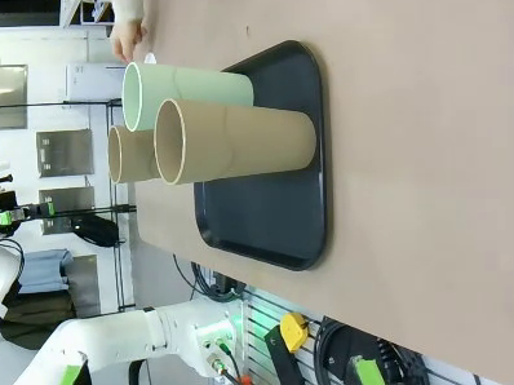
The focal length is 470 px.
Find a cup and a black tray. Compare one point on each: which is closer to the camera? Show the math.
Cup: pixel (203, 140), depth ~ 42.3 cm
Black tray: pixel (269, 217), depth ~ 59.7 cm
Depths: 42.3 < 59.7
Closer: cup
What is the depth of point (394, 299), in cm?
41.2
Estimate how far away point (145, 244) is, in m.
4.05
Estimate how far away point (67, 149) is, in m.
4.14
